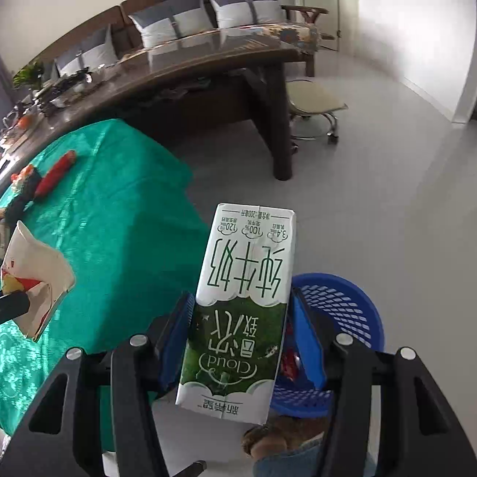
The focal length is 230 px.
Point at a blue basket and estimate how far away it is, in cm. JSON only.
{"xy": [332, 295], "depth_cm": 41.5}
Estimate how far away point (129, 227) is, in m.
0.218
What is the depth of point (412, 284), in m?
0.569
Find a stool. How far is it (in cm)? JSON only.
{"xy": [308, 97], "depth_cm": 73.7}
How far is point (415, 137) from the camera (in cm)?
89.1
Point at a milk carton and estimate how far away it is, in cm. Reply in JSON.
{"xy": [235, 342], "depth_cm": 9.8}
